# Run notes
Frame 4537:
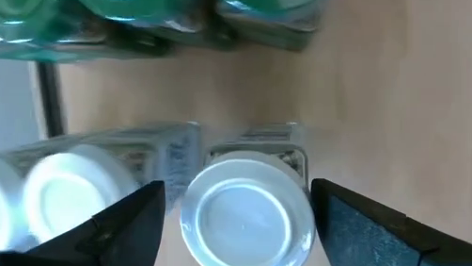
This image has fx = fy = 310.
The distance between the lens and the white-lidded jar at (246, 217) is 92 mm.
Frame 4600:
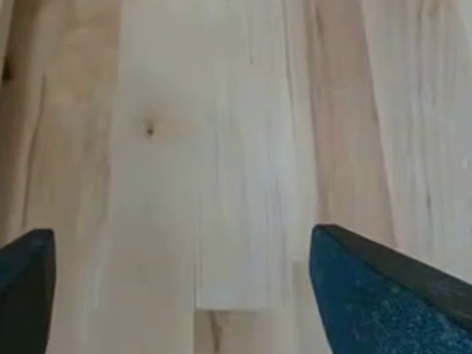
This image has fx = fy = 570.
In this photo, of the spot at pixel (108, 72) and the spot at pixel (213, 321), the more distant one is the spot at pixel (108, 72).
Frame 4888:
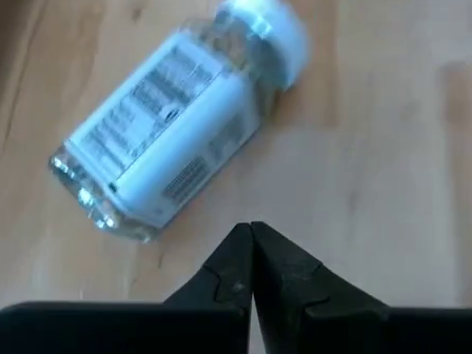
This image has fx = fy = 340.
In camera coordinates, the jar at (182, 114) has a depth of 121 mm.
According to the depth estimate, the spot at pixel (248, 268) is 74 mm from the camera.
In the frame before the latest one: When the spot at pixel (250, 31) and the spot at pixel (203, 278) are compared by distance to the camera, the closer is the spot at pixel (203, 278).
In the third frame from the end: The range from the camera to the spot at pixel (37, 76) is 243 mm.
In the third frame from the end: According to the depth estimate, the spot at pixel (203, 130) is 207 mm from the camera.
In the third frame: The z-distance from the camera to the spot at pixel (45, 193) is 170 mm.
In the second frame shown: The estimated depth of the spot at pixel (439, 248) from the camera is 258 mm.
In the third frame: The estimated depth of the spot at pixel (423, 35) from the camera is 171 mm.
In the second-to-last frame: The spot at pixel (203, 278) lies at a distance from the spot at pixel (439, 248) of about 100 mm.
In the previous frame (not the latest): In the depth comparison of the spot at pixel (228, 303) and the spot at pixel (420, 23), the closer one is the spot at pixel (228, 303).
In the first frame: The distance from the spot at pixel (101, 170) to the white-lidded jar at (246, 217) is 51 mm.
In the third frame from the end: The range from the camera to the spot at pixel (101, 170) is 100 mm.
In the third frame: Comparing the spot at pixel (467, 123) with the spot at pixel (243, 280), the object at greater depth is the spot at pixel (467, 123).
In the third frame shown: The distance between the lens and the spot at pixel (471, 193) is 147 mm.
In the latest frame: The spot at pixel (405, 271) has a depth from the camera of 140 mm.
